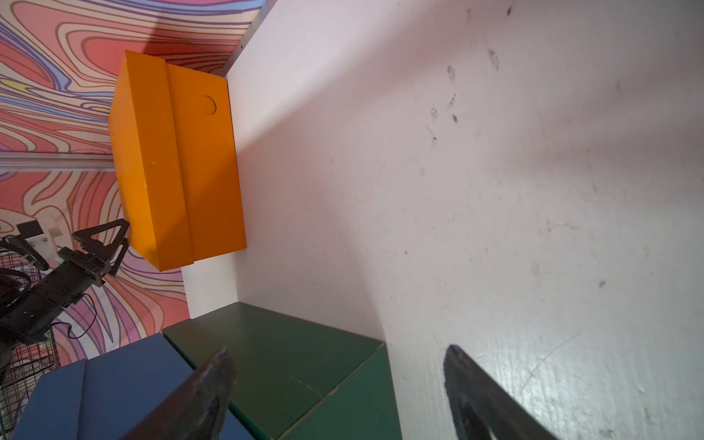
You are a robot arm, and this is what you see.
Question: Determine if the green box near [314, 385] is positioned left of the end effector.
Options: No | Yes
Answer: Yes

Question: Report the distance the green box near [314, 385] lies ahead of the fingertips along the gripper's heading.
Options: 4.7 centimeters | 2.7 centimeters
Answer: 4.7 centimeters

